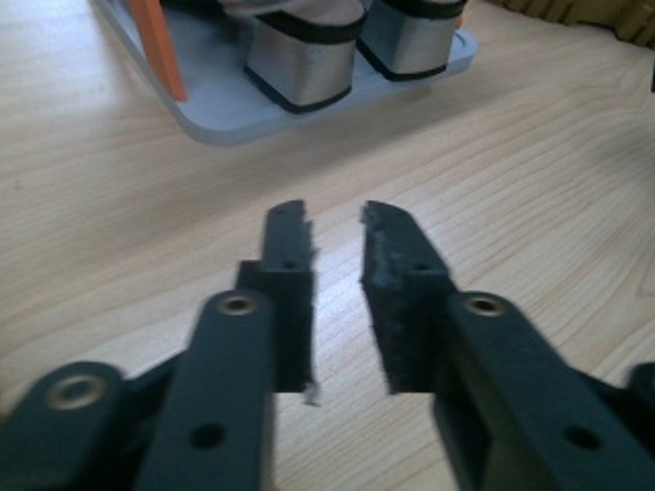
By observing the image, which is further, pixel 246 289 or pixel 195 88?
pixel 195 88

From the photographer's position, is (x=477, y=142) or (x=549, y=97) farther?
(x=549, y=97)

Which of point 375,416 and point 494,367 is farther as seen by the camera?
point 375,416

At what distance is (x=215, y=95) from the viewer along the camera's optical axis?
25.3 cm

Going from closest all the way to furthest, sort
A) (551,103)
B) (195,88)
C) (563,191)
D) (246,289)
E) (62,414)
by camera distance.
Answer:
(62,414) < (246,289) < (195,88) < (563,191) < (551,103)

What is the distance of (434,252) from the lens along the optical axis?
0.090 meters

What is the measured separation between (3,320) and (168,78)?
0.469 ft

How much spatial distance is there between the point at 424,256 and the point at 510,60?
344 mm

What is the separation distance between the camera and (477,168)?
284mm

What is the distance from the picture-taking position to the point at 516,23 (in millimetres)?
406

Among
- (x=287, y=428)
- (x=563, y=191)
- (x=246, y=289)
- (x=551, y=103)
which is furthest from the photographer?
(x=551, y=103)

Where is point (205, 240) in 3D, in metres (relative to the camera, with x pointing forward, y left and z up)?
(0.210, 0.059, 0.002)

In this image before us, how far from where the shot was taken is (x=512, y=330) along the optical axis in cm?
7.0

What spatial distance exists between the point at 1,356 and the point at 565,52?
461mm

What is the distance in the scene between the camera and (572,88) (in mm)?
364

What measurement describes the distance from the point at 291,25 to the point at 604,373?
23.1 centimetres

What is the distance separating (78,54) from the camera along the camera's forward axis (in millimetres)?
259

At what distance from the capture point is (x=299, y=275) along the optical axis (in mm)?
83

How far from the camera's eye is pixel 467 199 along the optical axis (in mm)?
266

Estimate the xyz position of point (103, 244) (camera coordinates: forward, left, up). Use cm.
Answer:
(19.6, 10.2, 0.0)

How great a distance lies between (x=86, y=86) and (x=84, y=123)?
30 mm

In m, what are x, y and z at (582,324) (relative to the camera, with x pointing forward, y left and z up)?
(0.235, -0.131, -0.041)

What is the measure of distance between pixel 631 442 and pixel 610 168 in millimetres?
320
